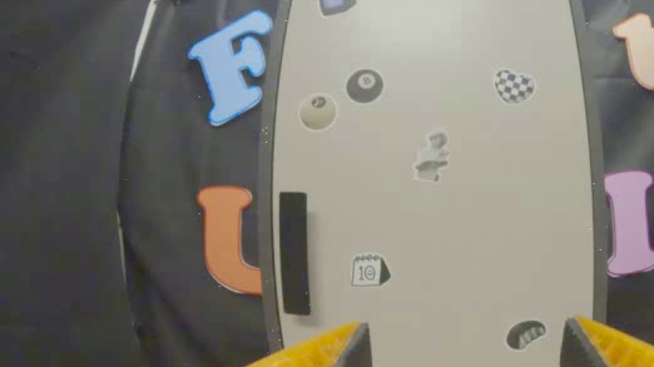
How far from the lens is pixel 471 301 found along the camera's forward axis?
0.39 meters

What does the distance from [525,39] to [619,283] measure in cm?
94.6

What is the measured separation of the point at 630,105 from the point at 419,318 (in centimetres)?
102.8

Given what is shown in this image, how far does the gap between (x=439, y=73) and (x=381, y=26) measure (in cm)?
9.9

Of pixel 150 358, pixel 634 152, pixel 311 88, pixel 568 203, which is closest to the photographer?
pixel 568 203

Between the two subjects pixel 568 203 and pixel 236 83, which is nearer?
pixel 568 203

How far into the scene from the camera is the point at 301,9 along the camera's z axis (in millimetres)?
486

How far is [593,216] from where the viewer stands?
0.36 m

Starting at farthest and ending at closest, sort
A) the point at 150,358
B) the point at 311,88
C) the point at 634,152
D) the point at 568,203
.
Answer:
the point at 150,358 > the point at 634,152 > the point at 311,88 > the point at 568,203

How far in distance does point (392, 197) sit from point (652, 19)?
1.22m

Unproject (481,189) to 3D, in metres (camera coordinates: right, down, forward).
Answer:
(0.158, 0.008, 0.401)

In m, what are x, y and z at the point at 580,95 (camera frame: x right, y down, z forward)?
(0.271, -0.113, 0.377)

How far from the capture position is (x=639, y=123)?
92.5 centimetres

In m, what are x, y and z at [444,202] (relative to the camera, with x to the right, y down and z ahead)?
(0.120, 0.023, 0.411)

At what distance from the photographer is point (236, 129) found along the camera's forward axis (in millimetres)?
1179

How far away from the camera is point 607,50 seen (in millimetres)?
965

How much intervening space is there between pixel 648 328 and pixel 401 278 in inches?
40.45

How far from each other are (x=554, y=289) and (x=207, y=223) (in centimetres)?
94.1

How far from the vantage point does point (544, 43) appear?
0.39 meters

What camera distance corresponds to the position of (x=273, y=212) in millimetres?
457

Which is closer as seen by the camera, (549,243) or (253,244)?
(549,243)

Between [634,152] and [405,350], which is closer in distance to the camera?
[405,350]

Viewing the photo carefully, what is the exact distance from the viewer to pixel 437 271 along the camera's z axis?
0.41 metres
